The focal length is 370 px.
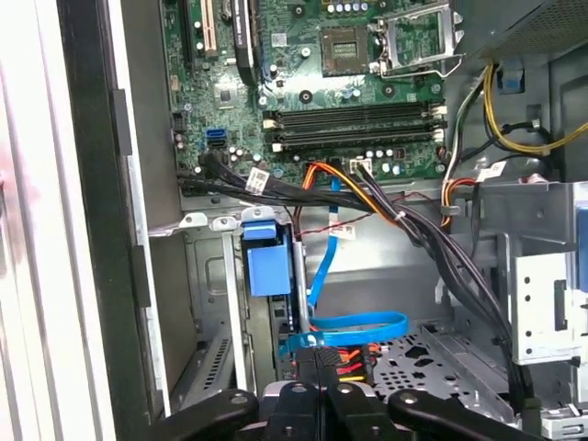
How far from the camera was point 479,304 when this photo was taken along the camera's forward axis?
0.233 meters

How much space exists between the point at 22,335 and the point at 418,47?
1.530 feet

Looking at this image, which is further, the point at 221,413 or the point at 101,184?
the point at 101,184

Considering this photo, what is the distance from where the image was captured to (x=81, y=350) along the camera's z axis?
0.359m

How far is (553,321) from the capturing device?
0.198 m

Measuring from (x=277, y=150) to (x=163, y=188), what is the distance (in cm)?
9.7

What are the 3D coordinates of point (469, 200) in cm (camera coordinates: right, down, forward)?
(14.7, -2.0, 29.9)

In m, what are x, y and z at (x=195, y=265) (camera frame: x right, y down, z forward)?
(-0.093, 0.039, 0.350)

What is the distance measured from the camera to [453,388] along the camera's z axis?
25.5 centimetres

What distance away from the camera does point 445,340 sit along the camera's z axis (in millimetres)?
334

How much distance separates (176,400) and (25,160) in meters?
0.272

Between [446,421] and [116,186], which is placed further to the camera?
[116,186]

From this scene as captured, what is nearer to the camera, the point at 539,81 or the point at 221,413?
the point at 221,413

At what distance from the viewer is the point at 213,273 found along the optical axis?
13.82 inches

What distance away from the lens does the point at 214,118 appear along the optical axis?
325 mm

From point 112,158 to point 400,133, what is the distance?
0.241m

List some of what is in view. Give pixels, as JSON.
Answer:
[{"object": "blue SATA cable", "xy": [354, 327]}]

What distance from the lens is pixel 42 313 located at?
355 millimetres
